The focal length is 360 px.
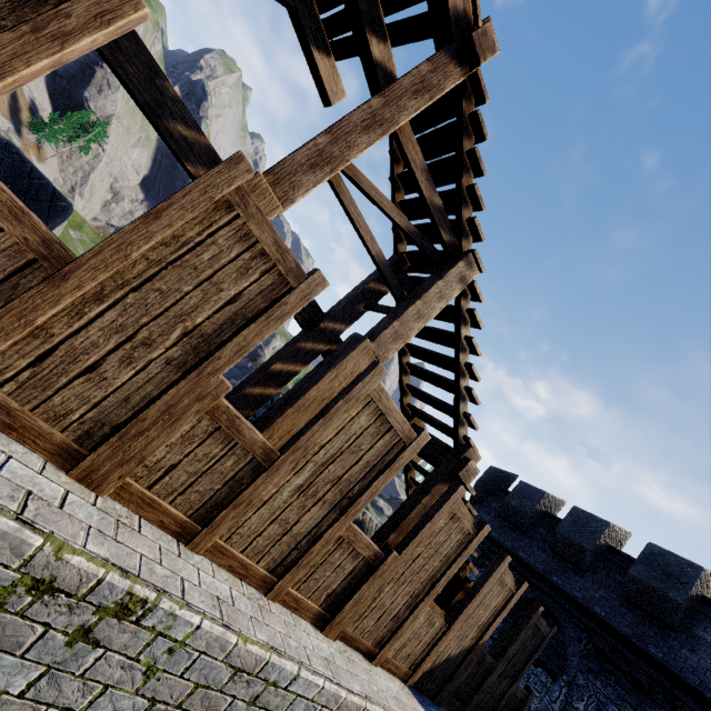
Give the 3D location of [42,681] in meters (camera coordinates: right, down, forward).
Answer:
(-1.73, 1.81, 1.97)

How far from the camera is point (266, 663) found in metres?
2.71

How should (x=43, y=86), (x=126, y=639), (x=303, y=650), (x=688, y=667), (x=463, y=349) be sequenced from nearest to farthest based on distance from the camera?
(x=126, y=639) → (x=303, y=650) → (x=463, y=349) → (x=688, y=667) → (x=43, y=86)

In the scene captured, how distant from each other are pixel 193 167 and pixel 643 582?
47.9 ft

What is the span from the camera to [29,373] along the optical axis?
2.13 metres

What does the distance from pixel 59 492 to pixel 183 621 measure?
1.13 metres

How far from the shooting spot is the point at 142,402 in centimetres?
246

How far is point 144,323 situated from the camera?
2.37m

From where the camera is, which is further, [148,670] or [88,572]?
[148,670]

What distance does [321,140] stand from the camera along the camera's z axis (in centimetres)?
333

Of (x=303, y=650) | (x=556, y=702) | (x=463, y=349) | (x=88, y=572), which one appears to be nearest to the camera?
(x=88, y=572)

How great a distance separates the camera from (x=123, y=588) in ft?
6.77

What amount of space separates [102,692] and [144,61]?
17.0 ft

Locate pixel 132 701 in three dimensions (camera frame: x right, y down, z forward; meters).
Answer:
(-1.41, 2.20, 2.26)

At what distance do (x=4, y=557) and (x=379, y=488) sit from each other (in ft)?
9.19

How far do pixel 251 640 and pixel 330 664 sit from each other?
1234mm

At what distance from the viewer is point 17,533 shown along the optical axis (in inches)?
69.2

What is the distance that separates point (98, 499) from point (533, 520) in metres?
15.8

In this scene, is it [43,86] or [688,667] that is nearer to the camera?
[688,667]

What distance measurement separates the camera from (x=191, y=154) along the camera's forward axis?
3975 millimetres

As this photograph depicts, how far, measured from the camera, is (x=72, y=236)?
5650cm

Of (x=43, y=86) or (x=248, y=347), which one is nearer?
(x=248, y=347)

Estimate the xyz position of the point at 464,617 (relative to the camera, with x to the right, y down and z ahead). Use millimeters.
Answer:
(1553, 3714, 5047)
